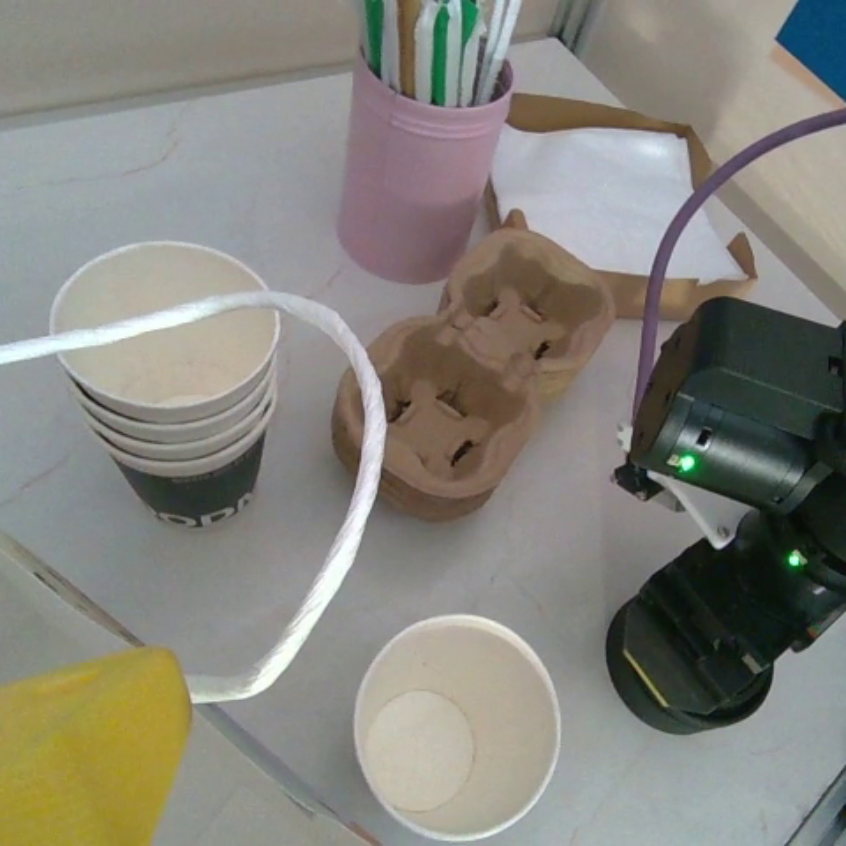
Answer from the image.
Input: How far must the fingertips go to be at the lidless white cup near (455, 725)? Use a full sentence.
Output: Measured from the fingertips, the lidless white cup near (455, 725) is 33 cm away.
